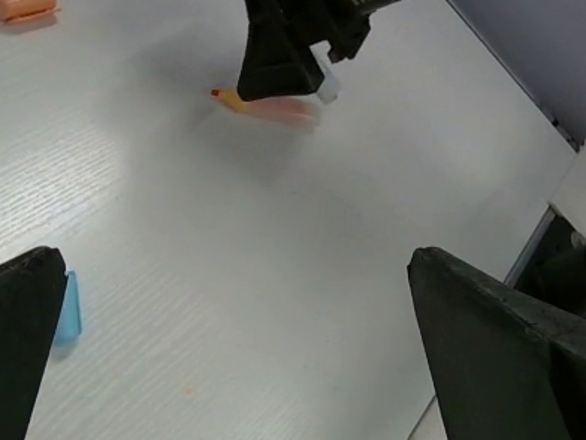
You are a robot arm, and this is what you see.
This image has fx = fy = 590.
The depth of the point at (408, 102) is 61 centimeters.
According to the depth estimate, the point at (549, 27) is 75 centimeters from the camera.
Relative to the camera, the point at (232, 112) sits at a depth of 48 centimeters.
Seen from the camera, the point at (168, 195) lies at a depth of 42 centimeters.
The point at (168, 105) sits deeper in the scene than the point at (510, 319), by 35 centimeters.
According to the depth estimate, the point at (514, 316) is 10 centimeters from the camera.
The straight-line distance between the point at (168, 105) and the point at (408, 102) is 27 centimeters.
